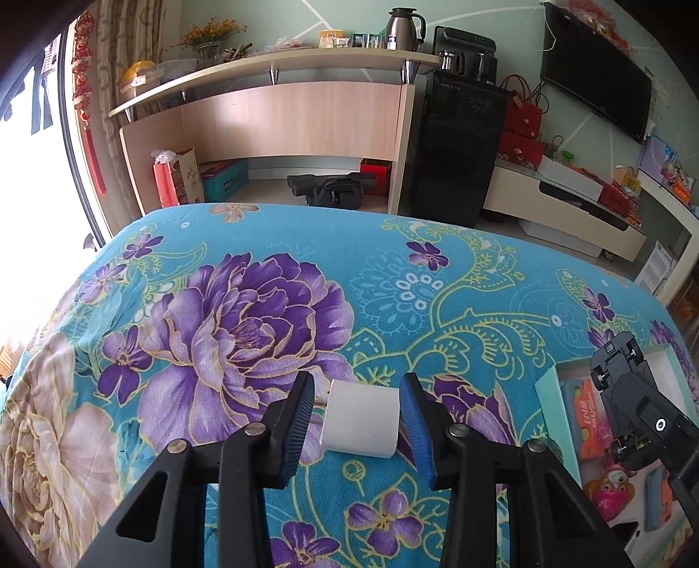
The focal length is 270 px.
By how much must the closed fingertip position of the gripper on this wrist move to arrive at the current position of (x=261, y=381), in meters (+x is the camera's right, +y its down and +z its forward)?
(-0.065, 0.016, 0.045)

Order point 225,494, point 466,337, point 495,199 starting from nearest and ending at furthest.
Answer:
point 225,494
point 466,337
point 495,199

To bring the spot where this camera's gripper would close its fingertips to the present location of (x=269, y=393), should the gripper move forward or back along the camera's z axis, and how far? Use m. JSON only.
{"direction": "forward", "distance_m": 0.040}

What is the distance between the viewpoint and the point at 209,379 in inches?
6.69

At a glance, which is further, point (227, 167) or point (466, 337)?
point (227, 167)

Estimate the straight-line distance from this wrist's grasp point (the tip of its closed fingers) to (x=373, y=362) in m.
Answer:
0.061

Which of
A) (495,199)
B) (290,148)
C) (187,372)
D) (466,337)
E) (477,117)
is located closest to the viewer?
(187,372)

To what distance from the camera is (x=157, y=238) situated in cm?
28.6

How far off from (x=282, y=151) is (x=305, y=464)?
1411 mm

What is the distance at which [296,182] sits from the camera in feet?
3.590

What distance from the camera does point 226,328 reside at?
203 millimetres

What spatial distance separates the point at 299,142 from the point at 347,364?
4.278 feet

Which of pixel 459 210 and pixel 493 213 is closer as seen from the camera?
pixel 459 210

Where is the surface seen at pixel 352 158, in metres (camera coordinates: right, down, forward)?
(-0.013, -0.816, 1.303)

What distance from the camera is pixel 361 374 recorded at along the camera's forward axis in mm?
184

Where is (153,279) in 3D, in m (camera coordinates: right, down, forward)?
(-0.222, -0.032, 0.234)

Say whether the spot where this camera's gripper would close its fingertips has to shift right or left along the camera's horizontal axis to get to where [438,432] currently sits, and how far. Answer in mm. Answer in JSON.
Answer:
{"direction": "right", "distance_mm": 28}

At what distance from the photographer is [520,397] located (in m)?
0.174

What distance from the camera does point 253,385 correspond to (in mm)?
173

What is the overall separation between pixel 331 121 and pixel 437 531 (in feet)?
4.522

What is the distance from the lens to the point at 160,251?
269mm

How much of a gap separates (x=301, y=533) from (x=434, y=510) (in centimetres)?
7.9

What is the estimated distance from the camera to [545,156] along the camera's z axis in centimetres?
94.3

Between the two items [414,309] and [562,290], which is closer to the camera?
[414,309]

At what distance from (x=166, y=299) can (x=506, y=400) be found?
31.4cm

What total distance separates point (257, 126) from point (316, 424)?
1.422 meters

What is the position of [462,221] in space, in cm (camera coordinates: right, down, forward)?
(50.8, -41.1, 114.7)
